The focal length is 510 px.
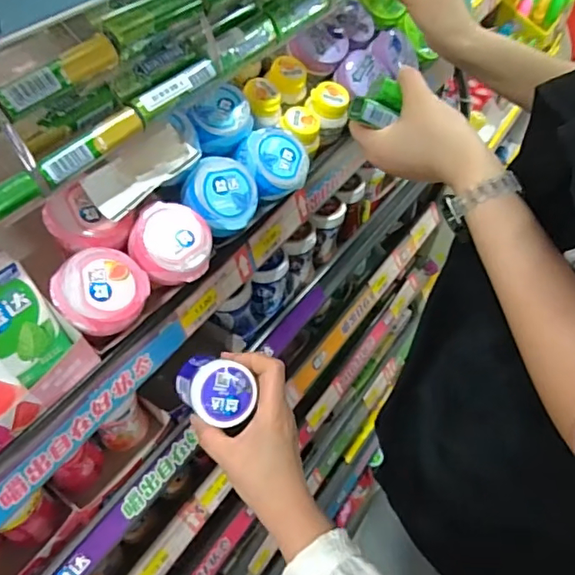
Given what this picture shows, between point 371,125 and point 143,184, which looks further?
point 371,125

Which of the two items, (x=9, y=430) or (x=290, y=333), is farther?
(x=290, y=333)

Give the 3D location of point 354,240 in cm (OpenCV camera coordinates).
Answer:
(8.9, -6.2, 67.3)

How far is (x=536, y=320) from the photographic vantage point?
0.331m

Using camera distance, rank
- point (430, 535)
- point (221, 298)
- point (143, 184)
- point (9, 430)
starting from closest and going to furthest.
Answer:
point (9, 430) → point (143, 184) → point (221, 298) → point (430, 535)

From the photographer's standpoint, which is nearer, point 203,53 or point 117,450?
point 203,53

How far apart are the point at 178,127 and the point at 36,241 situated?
157 mm

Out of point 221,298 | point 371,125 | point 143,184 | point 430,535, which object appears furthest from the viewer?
point 430,535

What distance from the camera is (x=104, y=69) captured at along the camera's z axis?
0.328 metres

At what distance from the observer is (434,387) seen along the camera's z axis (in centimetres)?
46.6

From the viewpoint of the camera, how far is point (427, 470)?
0.499m

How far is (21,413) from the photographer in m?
0.345

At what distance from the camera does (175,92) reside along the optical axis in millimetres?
378

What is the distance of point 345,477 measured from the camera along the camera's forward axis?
108.7cm

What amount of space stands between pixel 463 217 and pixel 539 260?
0.064m

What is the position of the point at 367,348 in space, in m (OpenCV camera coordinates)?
(0.148, 0.112, 0.934)

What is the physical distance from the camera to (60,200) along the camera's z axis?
378 mm

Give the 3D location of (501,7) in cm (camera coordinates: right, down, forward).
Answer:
(46.5, -60.8, 110.2)

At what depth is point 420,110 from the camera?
40.9 centimetres

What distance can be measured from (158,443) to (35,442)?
5.52 inches

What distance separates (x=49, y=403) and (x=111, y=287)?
93 mm

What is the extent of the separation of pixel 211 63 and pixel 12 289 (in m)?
0.228

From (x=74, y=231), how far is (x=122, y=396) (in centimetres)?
13.9
